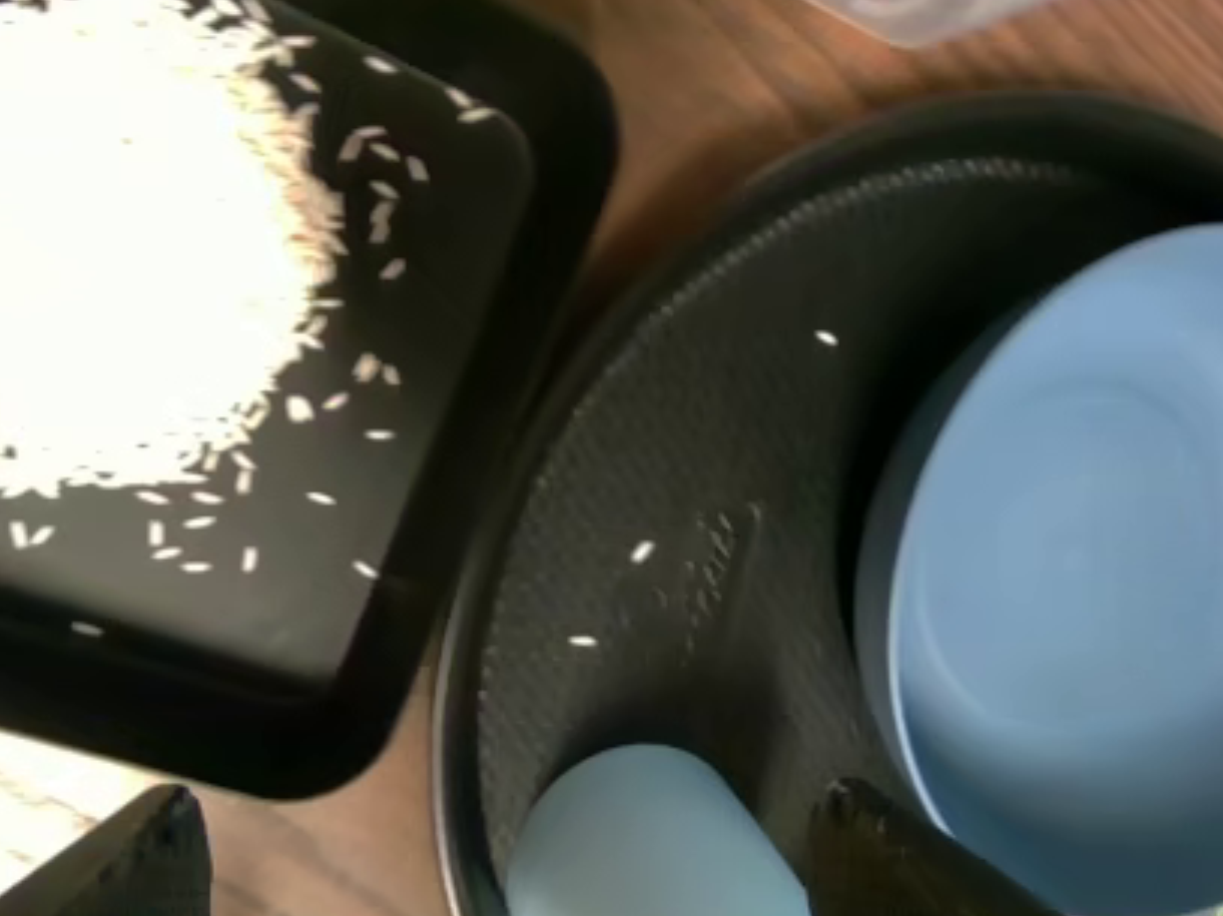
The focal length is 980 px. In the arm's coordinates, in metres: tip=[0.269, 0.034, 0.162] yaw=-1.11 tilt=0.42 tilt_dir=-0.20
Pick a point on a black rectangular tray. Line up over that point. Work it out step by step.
Black rectangular tray: at (235, 692)
Where the gripper would land: (339, 535)
Offset right in the image ≈ -0.027 m
Offset up in the image ≈ -0.041 m
Image right, in the arm's axes = (cos(yaw), sin(yaw)) = (cos(-1.11), sin(-1.11)) = (0.445, -0.896)
Image up, in the arm's axes = (-sin(yaw), cos(yaw)) = (0.896, 0.445)
Move = offset right × image right + offset up × image up = -0.027 × (0.445, -0.896) + (-0.041) × (0.896, 0.445) = (-0.049, 0.006) m
Goal = tip + move = (0.269, 0.034) + (-0.049, 0.006) = (0.220, 0.040) m
Length of the move = √((-0.049)² + 0.006²) = 0.049 m
Lined up to begin with (within 0.02 m)? 0.049 ≥ 0.02, so no
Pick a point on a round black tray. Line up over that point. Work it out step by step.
Round black tray: at (722, 415)
Where the gripper would land: (339, 535)
Offset right in the image ≈ 0.109 m
Offset up in the image ≈ 0.030 m
Image right, in the arm's axes = (cos(yaw), sin(yaw)) = (cos(-1.11), sin(-1.11)) = (0.445, -0.896)
Image up, in the arm's axes = (-sin(yaw), cos(yaw)) = (0.896, 0.445)
Move = offset right × image right + offset up × image up = 0.109 × (0.445, -0.896) + 0.030 × (0.896, 0.445) = (0.075, -0.084) m
Goal = tip + move = (0.269, 0.034) + (0.075, -0.084) = (0.344, -0.050) m
Length of the move = √(0.075² + (-0.084)²) = 0.113 m
Lined up to begin with (within 0.02 m)? 0.113 ≥ 0.02, so no
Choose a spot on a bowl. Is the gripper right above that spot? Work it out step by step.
Bowl: at (1161, 557)
Where the gripper would land: (339, 535)
Offset right in the image ≈ 0.267 m
Offset up in the image ≈ -0.017 m
Image right, in the arm's axes = (cos(yaw), sin(yaw)) = (cos(-1.11), sin(-1.11)) = (0.445, -0.896)
Image up, in the arm's axes = (-sin(yaw), cos(yaw)) = (0.896, 0.445)
Move = offset right × image right + offset up × image up = 0.267 × (0.445, -0.896) + (-0.017) × (0.896, 0.445) = (0.104, -0.247) m
Goal = tip + move = (0.269, 0.034) + (0.104, -0.247) = (0.373, -0.213) m
Length of the move = √(0.104² + (-0.247)²) = 0.268 m
Lined up (within 0.02 m)? 0.268 ≥ 0.02, so no
